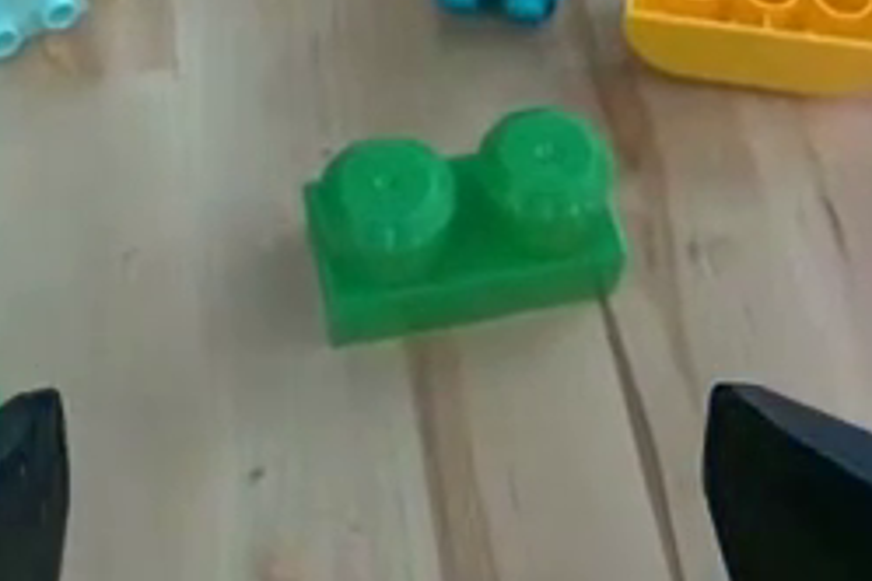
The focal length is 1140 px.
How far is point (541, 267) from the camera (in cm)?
23.2
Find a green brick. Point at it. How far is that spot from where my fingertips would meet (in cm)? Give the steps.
Where the fingertips would meet: pixel (419, 461), depth: about 10.9 cm
Green brick: pixel (467, 218), depth: about 23.1 cm
Forward = object depth - fingertip depth = 23.1 - 10.9 = 12.2 cm
Right of the fingertips: about 2.1 cm
Down from the fingertips: about -2.8 cm
Distance = sqrt(forward^2 + right^2 + down^2) = sqrt(12.2^2 + 2.1^2 + (-2.8)^2) = 12.7 cm
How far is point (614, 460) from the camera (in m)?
0.23
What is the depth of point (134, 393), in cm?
24.5
